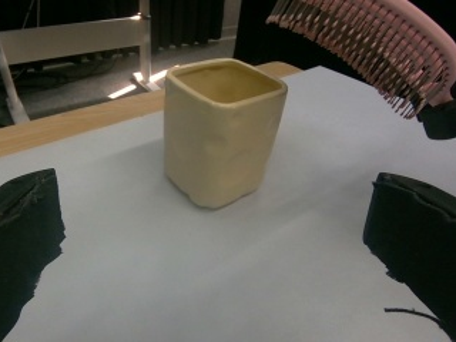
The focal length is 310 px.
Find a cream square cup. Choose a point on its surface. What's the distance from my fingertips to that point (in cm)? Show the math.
Where the fingertips would meet: pixel (210, 192), depth ≈ 11.4 cm
Cream square cup: pixel (224, 146), depth ≈ 23.9 cm
Forward = object depth − fingertip depth = 23.9 − 11.4 = 12.5 cm
Right of the fingertips ≈ 2.2 cm
Down from the fingertips ≈ -2.7 cm
Straight-line distance = √(forward² + right² + down²) = √(12.5² + 2.2² + (-2.7)²) = 13.0 cm
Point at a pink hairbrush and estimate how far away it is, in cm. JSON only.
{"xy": [379, 33], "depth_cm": 18.6}
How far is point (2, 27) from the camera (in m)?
1.572
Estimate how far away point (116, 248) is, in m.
0.253
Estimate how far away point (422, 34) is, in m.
0.173
